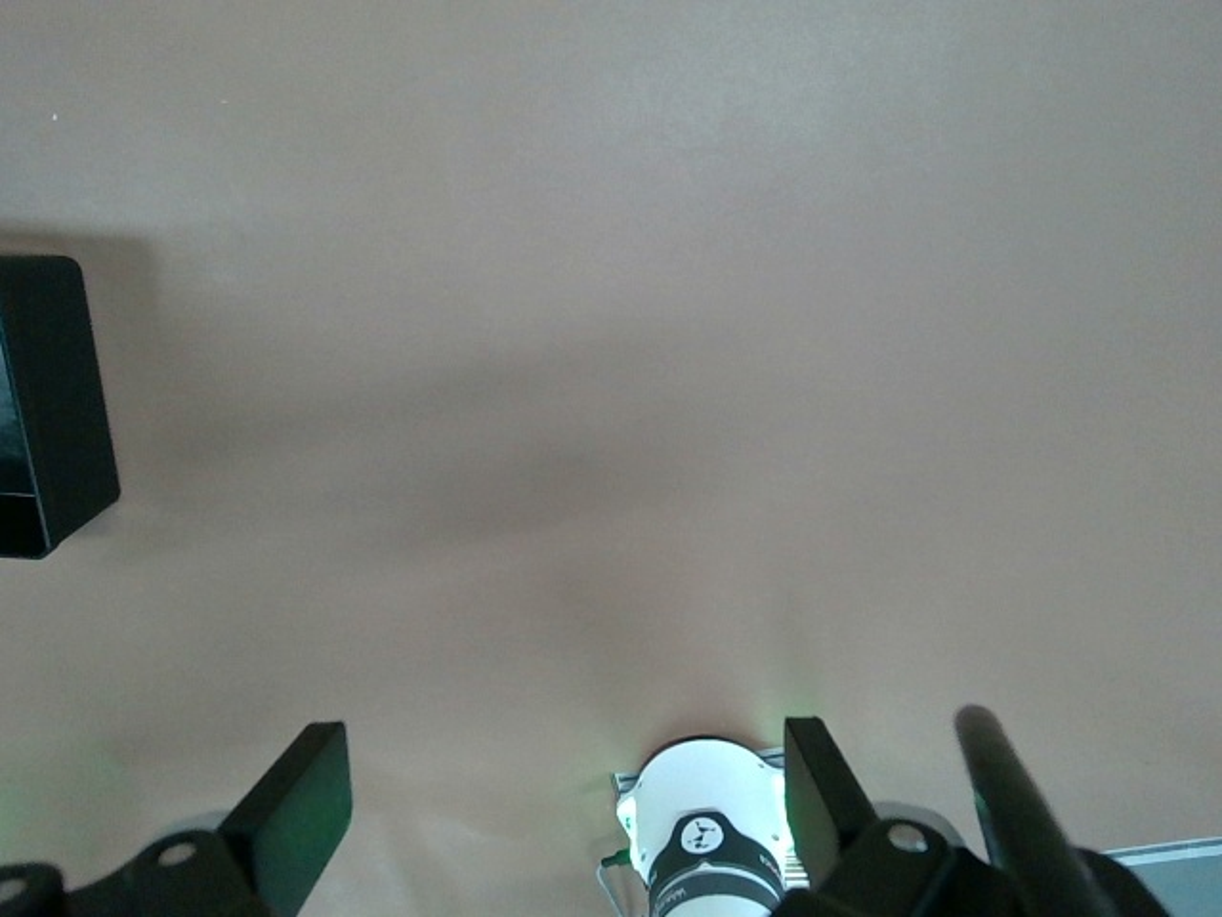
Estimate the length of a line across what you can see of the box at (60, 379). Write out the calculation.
Actual size ≈ 23.4 cm
Edge pixels: (60, 256), (60, 543)
Apparent size = 543 − 256 = 287 px
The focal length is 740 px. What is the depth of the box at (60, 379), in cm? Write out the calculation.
Depth = focal length × actual size ÷ apparent size = 740 × 23.4 ÷ 287 = 60.3 cm
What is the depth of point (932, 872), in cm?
9.7
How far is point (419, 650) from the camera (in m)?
0.727
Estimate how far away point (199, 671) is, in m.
0.748
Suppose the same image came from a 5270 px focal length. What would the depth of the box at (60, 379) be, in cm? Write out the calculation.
Depth = focal length × actual size ÷ apparent size = 5270 × 23.4 ÷ 287 = 429.7 cm
